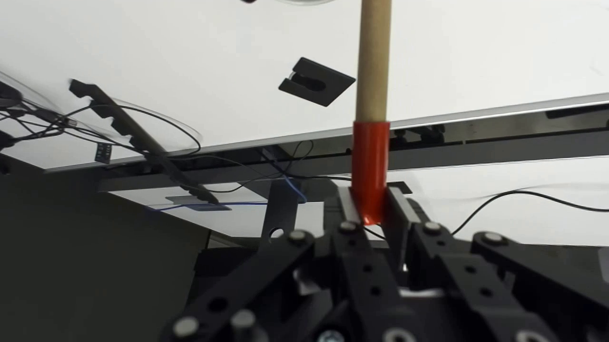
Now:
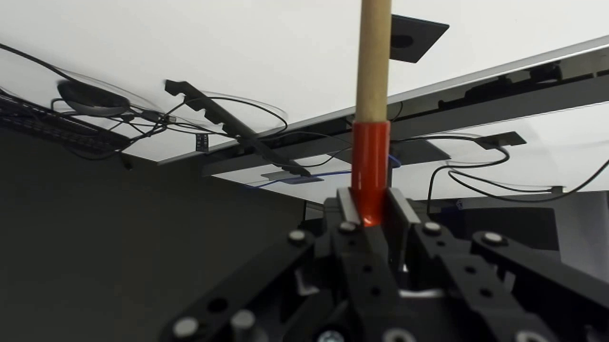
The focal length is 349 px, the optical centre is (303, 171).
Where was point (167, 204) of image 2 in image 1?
[47, 218]
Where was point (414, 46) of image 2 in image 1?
[326, 91]
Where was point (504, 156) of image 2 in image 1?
hidden
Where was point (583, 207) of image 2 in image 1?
hidden
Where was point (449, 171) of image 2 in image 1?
hidden
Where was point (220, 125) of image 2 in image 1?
[127, 137]
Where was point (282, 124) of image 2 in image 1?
[196, 146]
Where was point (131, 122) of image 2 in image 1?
[20, 119]
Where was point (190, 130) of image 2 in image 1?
[91, 138]
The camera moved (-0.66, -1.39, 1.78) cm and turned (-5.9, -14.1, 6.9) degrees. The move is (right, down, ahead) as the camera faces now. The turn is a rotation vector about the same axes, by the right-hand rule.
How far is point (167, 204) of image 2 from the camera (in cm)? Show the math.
In image 1: (47, 218)
Lens distortion: small
Without the rotation = (47, 218) rotated by (5.9, 14.1, -6.9) degrees = (167, 199)
Shift in y = 199 - 204 = -5 px, too small to triangulate
Estimated depth: about 118.7 cm
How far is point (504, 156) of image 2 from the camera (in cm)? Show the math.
In image 1: hidden, so can't triangulate
Estimated depth: about 76.4 cm
